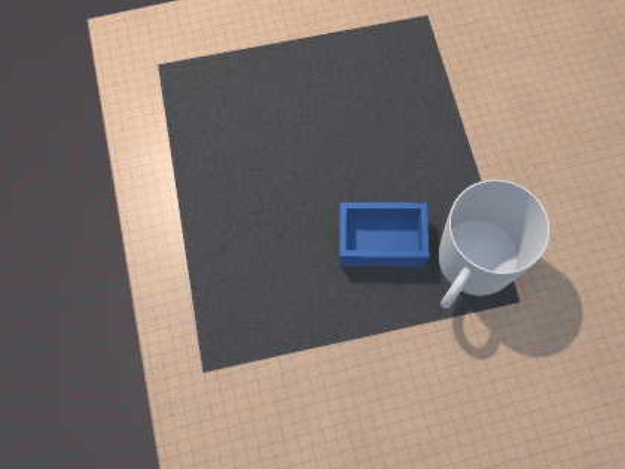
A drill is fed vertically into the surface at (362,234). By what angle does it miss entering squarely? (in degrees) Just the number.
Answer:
0
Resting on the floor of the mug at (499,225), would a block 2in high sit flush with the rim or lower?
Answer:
yes
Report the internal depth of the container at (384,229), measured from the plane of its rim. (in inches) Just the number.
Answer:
1
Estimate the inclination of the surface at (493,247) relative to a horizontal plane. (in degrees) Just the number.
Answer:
0
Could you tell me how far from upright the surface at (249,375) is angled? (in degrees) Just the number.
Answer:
90
